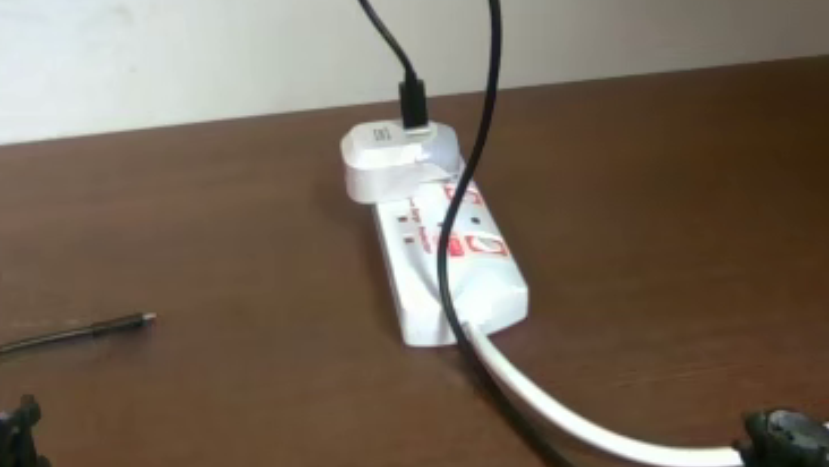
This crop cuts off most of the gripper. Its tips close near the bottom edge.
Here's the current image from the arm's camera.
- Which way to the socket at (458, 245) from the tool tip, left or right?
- right
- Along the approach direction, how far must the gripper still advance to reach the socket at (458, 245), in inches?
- 10.6in
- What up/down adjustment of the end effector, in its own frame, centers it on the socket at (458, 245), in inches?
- 4.6in down
